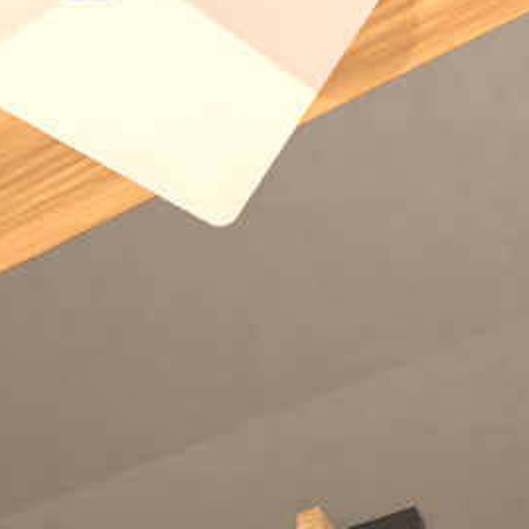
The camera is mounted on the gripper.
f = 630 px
[request] Relative to the hand, does the point at column 85, row 158 fall on the left or right?
[reply] left
[request] What's the approach-axis offset to the point at column 172, row 162 from the fingertips? Give it in inches.
[reply] roughly 14 in
[request] In this picture, the point at column 117, row 58 is left of the gripper or right?
[reply] left
[request] if the hand moves 30 in straight ahead, does it still fall short of the point at column 85, row 158
(Y/N)
[reply] N
[request] lateral offset of the point at column 172, row 162 from the gripper fingers? Give it in inches.
[reply] 3 in to the left
